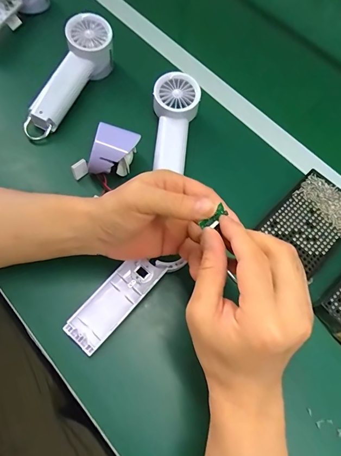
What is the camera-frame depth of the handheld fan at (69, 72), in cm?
43.0
